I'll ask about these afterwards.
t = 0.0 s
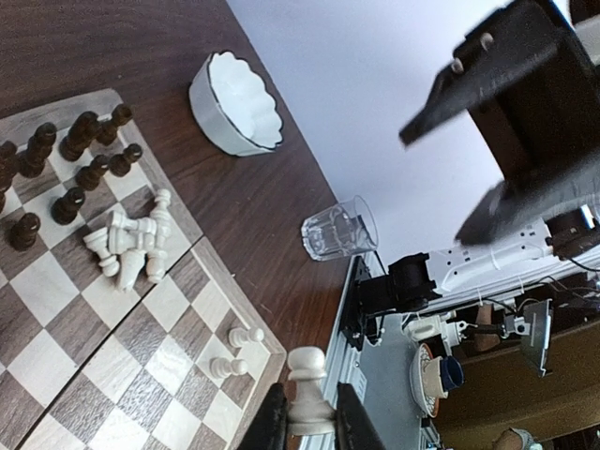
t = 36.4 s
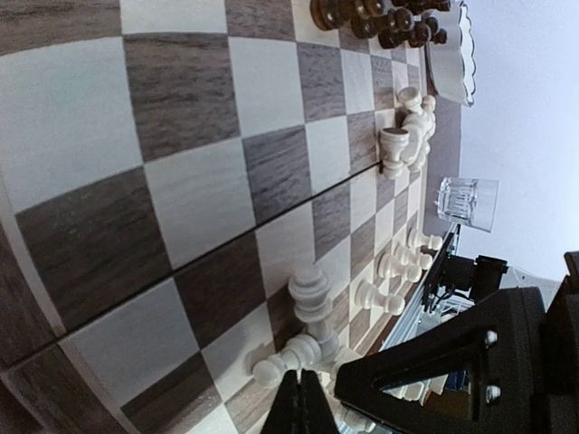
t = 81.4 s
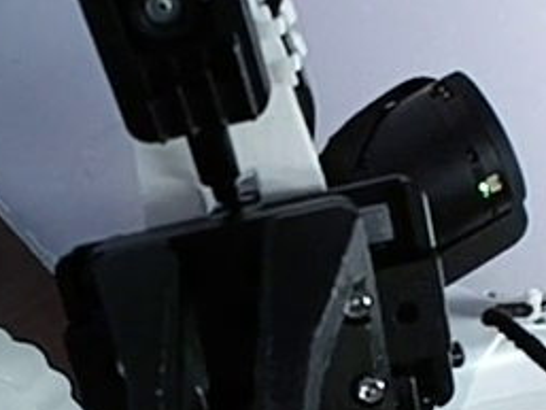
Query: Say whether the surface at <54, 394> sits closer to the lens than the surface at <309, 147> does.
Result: no
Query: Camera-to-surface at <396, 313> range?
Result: roughly 19.0 centimeters
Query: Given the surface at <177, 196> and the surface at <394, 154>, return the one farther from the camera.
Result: the surface at <394, 154>
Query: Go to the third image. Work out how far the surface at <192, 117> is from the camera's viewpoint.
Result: roughly 16.7 centimeters
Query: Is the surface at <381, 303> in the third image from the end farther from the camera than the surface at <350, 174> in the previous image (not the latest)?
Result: yes
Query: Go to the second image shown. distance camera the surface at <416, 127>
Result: roughly 16.7 centimeters
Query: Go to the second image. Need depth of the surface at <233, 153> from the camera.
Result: roughly 8.2 centimeters
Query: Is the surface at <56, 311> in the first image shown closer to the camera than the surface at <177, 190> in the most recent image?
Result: yes
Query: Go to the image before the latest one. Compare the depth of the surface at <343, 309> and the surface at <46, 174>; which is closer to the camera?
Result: the surface at <46, 174>
